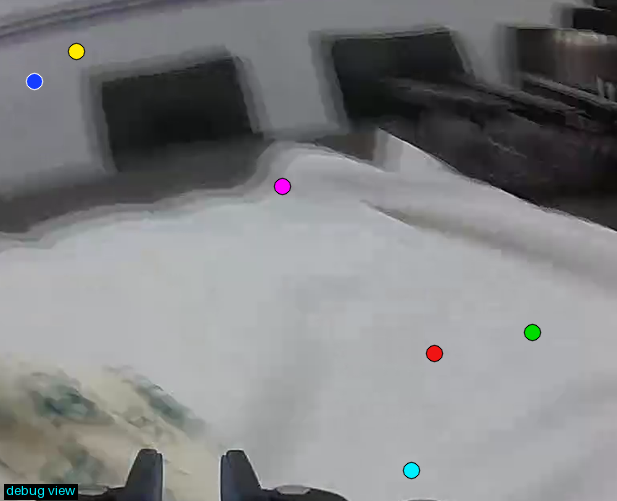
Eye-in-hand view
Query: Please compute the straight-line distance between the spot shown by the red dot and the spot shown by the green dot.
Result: Straight line: 0.07 meters.
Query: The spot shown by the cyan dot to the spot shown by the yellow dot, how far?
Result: I get 2.56 meters.
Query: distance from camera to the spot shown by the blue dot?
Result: 2.37 meters.
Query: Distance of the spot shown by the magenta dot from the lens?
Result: It's roughly 0.71 meters from the lens.
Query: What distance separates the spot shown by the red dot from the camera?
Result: The depth is 0.36 meters.
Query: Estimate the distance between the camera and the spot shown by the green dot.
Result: I'd say 0.37 meters.
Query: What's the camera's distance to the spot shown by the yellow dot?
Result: The spot shown by the yellow dot sits about 2.39 meters away.
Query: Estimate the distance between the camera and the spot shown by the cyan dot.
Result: Approximately 0.26 meters.
